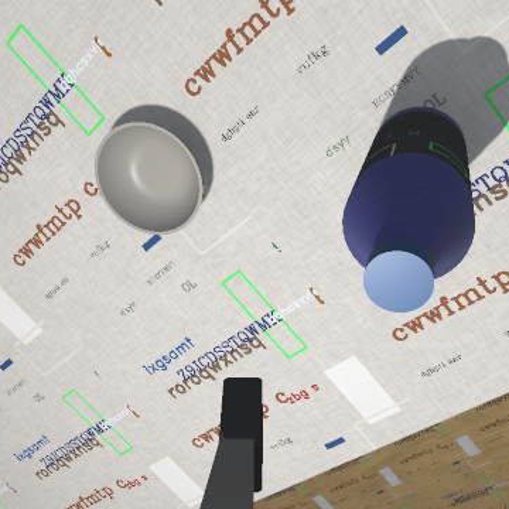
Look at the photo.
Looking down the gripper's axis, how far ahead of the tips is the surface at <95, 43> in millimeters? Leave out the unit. 378
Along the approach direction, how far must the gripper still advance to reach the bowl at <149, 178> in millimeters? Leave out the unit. 354
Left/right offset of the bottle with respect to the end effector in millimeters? right by 37
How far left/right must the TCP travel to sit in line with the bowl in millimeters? left by 130
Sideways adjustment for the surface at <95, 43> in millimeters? left by 163
